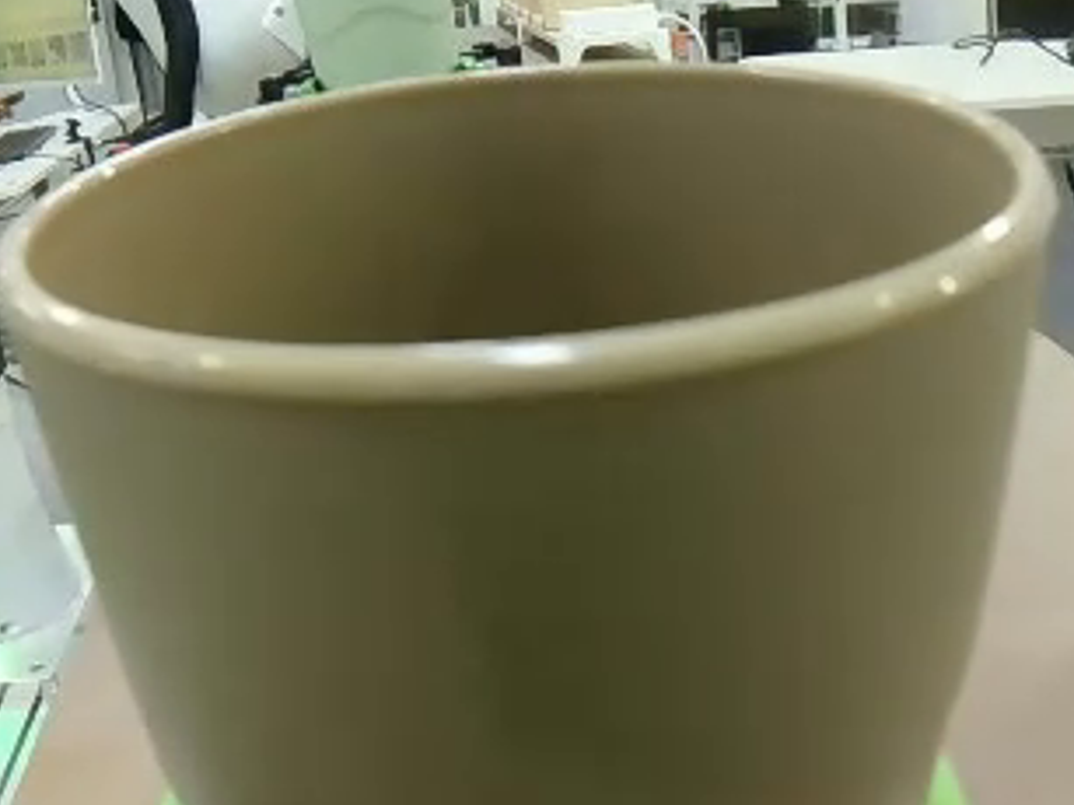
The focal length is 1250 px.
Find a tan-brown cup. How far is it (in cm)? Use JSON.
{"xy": [533, 432], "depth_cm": 6.2}
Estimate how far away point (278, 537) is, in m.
0.07
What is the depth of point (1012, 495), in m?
0.61
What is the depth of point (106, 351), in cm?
6.8
